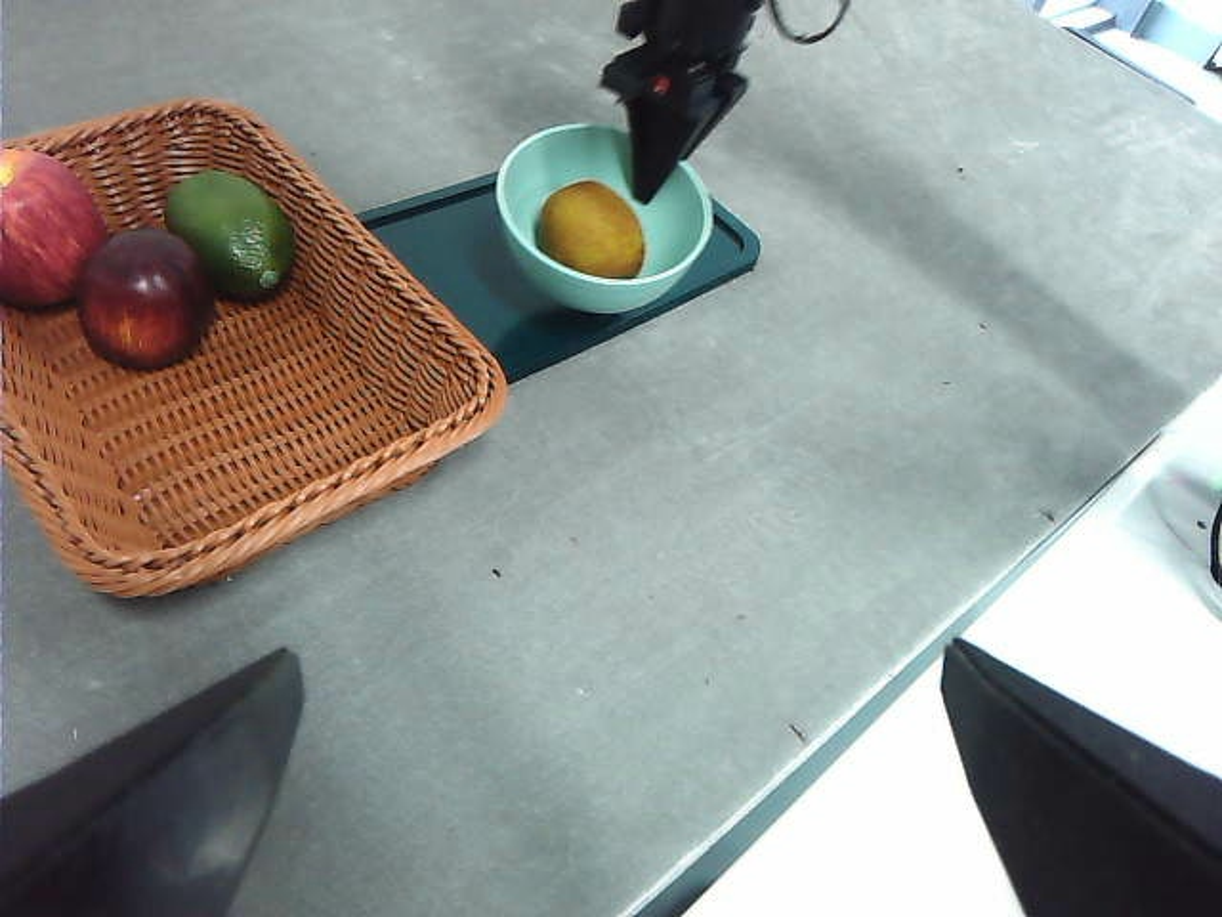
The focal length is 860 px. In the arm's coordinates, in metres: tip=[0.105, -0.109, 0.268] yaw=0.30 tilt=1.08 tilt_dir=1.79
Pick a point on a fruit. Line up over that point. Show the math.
Fruit: at (590, 228)
Where the gripper would land: below the image
Error right in the image ≈ 0.005 m
Error up in the image ≈ 0.379 m
Image right, in the arm's axes = (cos(yaw), sin(yaw)) = (cos(0.30), sin(0.30)) = (0.955, 0.296)
Image up, in the arm's axes = (-sin(yaw), cos(yaw)) = (-0.296, 0.955)
Move = error right × image right + error up × image up = 0.005 × (0.955, 0.296) + 0.379 × (-0.296, 0.955) = (-0.107, 0.363) m
New position = tip + move = (0.105, -0.109) + (-0.107, 0.363) = (-0.002, 0.254) m
Distance to move = √((-0.107)² + 0.363²) = 0.378 m
Lined up before the move (within 0.02 m)? 0.378 ≥ 0.02, so no
